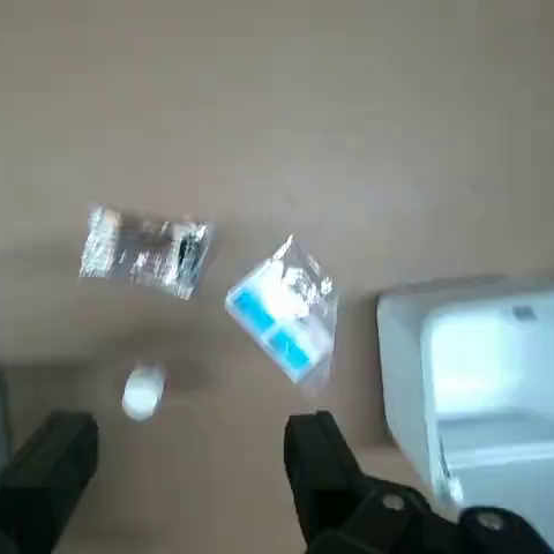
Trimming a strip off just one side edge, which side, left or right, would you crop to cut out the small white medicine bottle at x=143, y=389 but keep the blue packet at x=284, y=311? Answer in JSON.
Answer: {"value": "left"}
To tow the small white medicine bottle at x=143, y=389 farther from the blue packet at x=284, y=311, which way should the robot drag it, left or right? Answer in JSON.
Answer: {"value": "left"}
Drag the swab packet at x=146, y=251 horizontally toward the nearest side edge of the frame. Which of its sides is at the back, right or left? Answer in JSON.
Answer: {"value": "right"}
